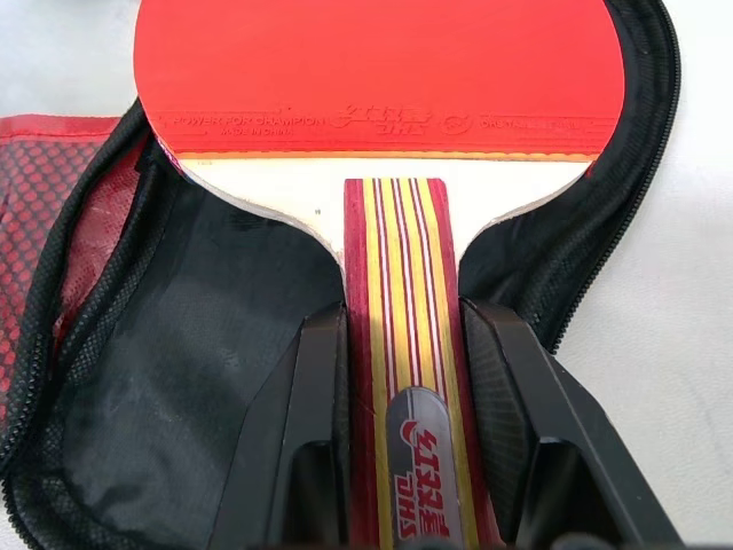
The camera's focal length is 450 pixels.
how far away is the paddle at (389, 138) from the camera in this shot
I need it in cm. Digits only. 11.4
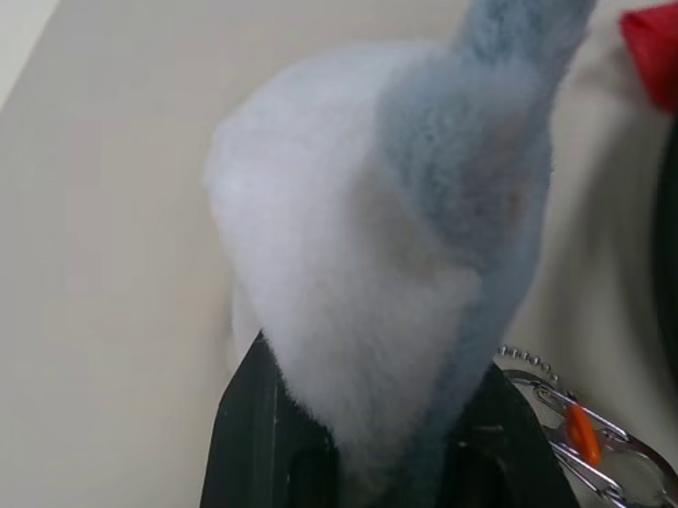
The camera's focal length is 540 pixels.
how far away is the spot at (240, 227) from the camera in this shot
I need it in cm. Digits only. 7.2
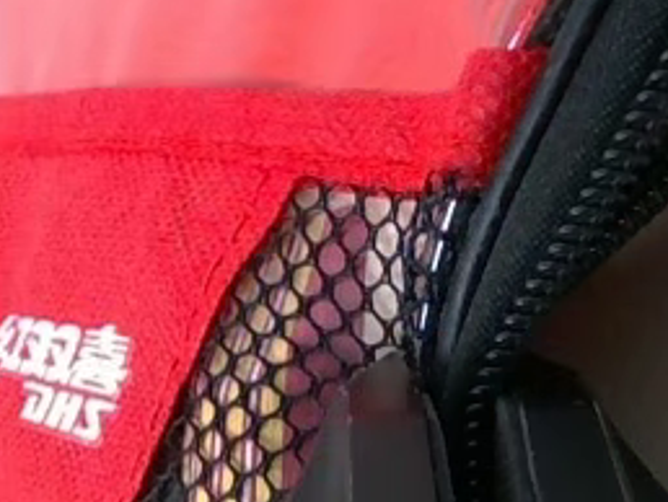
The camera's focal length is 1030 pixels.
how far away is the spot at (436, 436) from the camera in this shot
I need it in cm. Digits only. 7.4
